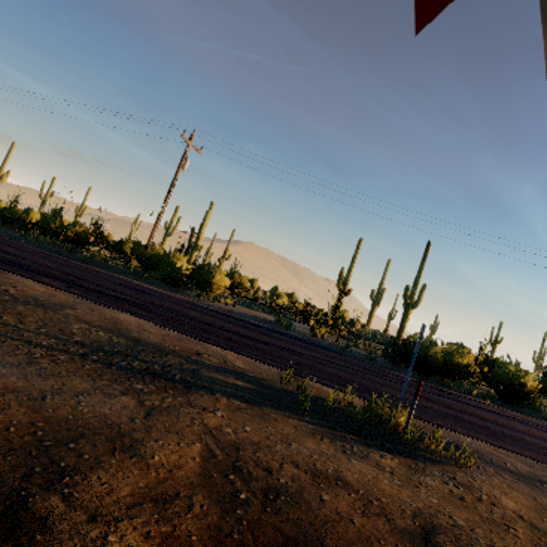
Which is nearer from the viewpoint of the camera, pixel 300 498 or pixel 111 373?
pixel 300 498

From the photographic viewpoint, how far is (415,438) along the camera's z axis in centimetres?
713

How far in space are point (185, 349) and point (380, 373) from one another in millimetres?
8009

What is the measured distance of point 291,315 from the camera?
3198cm

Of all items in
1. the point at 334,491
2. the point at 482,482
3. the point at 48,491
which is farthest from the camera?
the point at 482,482

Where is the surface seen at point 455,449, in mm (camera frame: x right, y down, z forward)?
(3058, 2920, 7698)

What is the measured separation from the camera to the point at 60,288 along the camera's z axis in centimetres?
1186

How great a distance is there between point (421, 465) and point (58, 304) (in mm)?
7379

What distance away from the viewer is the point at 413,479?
578 centimetres

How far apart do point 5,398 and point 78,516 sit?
2.03m

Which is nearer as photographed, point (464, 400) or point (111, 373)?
point (111, 373)

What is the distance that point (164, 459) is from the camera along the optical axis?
4.45 meters

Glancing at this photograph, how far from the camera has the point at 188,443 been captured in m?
4.96

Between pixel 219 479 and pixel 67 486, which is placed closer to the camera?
pixel 67 486

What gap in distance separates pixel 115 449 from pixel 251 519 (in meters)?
1.36

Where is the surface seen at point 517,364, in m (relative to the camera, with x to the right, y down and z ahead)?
(10.35, 3.85, 18.88)

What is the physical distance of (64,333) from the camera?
8045 millimetres

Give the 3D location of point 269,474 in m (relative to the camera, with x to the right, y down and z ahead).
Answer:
(0.01, 1.91, 4.73)

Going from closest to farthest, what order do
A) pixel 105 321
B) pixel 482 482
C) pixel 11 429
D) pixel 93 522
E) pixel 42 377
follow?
pixel 93 522 → pixel 11 429 → pixel 42 377 → pixel 482 482 → pixel 105 321

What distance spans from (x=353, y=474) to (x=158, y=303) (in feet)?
35.9

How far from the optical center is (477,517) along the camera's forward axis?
5.13 meters

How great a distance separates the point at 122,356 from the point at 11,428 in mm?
3164

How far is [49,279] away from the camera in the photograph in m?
12.9
